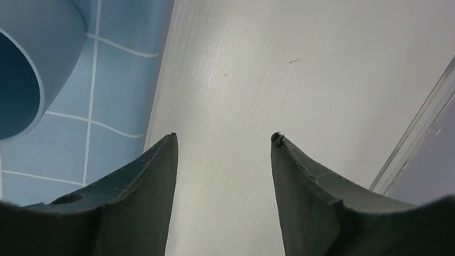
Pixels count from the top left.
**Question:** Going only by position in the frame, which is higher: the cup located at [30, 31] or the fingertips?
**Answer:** the cup located at [30, 31]

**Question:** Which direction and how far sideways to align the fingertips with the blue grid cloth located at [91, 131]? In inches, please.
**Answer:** left 5.0 inches

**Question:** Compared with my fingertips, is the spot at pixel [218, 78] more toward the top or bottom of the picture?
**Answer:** top

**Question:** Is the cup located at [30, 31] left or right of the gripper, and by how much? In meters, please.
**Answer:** left 0.100 meters

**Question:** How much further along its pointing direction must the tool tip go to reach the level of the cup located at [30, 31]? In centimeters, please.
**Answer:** 4.7 centimeters

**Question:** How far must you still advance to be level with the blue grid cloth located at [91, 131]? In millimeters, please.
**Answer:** 83 millimeters

